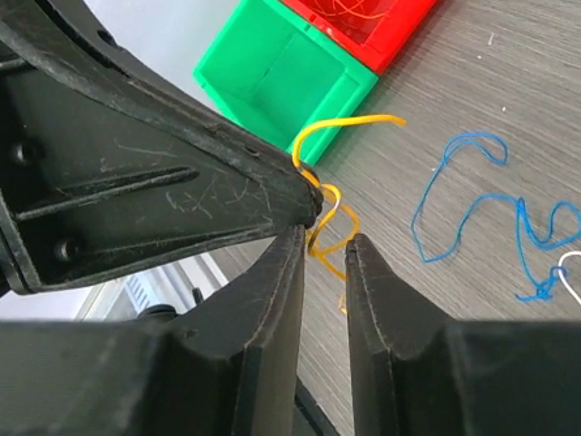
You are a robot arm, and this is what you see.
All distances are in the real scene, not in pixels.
> How much distance lies between the point at (362, 328) and the point at (333, 423), point to point?
roughly 37.0 cm
> Compare the depth of the point at (516, 302) and the point at (58, 219). Which is farther?
the point at (516, 302)
> Which has the larger distance to the camera, the point at (333, 423) or the point at (362, 328)?
the point at (333, 423)
> Estimate the distance from the camera to the point at (529, 118).
roughly 36.6 cm
